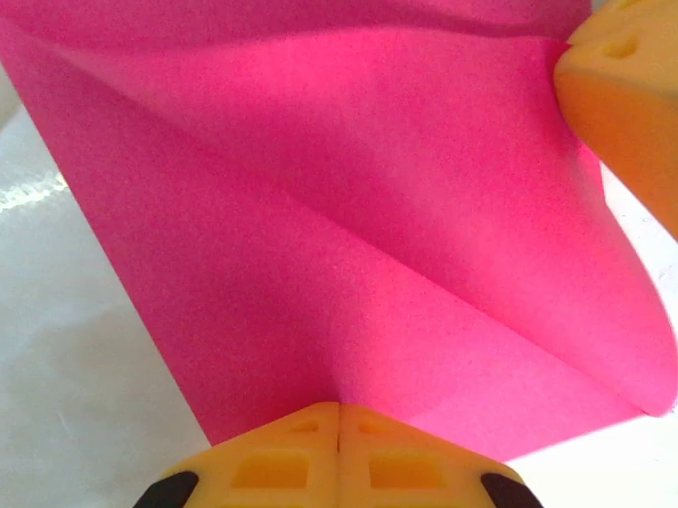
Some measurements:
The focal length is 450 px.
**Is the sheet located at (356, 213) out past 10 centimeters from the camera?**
No.

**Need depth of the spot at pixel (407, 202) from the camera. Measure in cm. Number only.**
8.2

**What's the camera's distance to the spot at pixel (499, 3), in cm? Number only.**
7.7

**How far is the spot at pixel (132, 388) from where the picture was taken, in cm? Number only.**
8.0

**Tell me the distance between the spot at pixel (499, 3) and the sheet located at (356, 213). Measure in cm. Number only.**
4.4

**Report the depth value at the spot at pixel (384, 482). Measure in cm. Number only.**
7.2

